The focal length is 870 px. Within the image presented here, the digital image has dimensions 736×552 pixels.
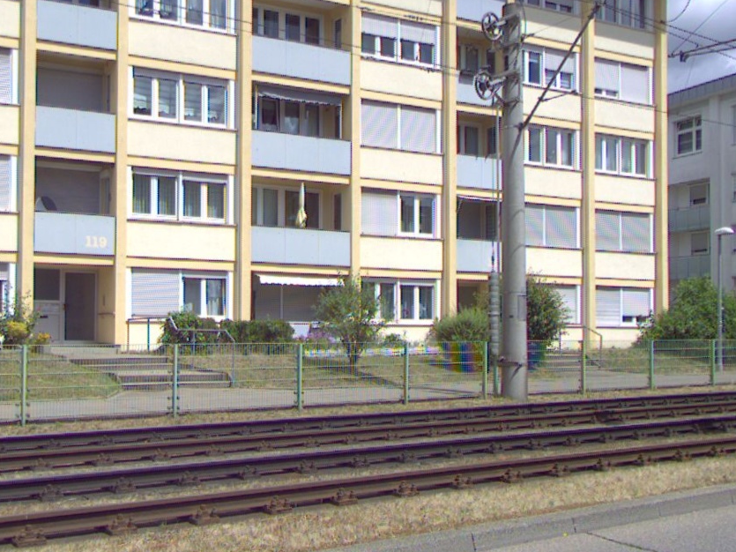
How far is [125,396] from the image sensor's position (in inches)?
553

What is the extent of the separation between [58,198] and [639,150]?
22.2 metres

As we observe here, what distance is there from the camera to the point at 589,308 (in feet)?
108

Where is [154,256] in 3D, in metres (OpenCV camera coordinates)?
(-5.77, -0.54, 23.02)

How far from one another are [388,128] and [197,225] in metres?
7.42

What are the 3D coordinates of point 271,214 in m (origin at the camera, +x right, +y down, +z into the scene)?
(-2.97, -1.81, 26.58)

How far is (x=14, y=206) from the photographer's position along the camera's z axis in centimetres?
2068

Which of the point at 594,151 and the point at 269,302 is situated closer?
the point at 269,302

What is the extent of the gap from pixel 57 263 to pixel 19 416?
11407 mm

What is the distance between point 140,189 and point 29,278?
4.04 m

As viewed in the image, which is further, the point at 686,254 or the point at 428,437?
the point at 686,254

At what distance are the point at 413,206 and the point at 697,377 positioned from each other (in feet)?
31.4

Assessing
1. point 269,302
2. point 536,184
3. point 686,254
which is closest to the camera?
point 269,302

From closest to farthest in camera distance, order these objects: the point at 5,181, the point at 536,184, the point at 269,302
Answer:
1. the point at 5,181
2. the point at 269,302
3. the point at 536,184

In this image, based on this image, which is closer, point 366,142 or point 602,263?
point 366,142

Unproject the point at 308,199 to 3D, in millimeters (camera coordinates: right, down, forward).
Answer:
(-1965, -2360, 28150)

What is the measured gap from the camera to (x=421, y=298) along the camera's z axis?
95.3 feet

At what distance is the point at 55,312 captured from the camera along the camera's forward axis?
22.2m

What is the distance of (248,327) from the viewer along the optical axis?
21523 mm

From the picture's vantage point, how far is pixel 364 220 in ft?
89.9

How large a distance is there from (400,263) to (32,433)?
60.6 ft

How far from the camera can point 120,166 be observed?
22232 millimetres

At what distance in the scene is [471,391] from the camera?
17.9 meters
